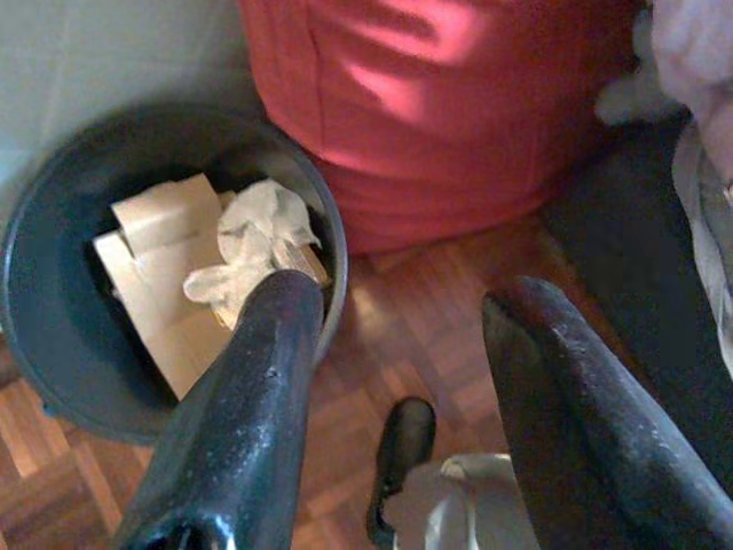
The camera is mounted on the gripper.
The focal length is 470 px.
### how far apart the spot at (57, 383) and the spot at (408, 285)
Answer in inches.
17.1

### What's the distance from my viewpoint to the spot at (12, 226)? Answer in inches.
15.2

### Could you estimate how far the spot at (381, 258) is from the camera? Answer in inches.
26.6

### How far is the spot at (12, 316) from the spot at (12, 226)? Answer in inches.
3.0

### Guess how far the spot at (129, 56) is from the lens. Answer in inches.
14.3

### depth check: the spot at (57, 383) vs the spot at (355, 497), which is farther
spot at (355, 497)

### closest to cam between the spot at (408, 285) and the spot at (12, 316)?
spot at (12, 316)

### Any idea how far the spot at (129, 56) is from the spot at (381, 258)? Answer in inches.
16.0

